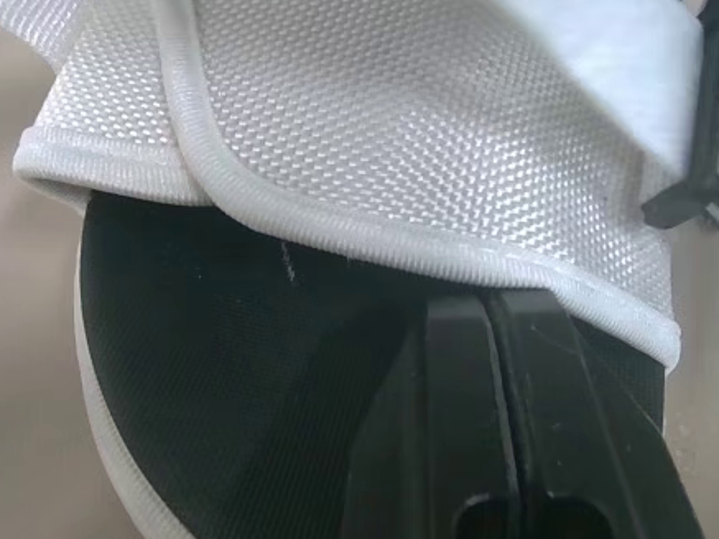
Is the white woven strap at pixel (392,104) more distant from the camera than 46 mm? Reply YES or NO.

YES

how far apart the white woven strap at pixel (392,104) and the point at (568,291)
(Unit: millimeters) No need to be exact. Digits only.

39

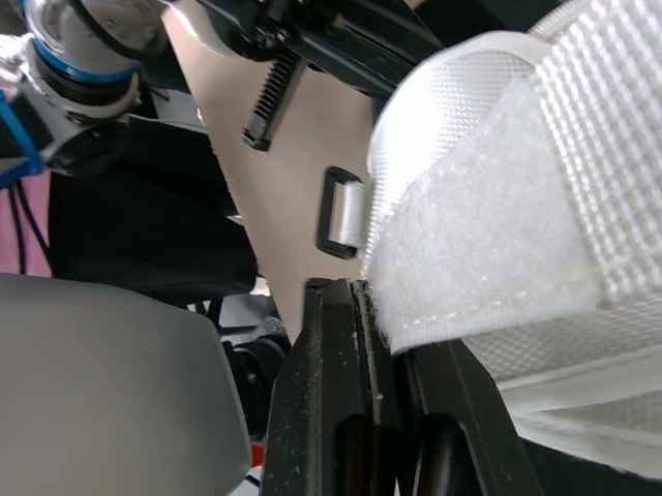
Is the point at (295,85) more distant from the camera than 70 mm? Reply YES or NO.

YES

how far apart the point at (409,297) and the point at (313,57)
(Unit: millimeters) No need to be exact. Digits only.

106

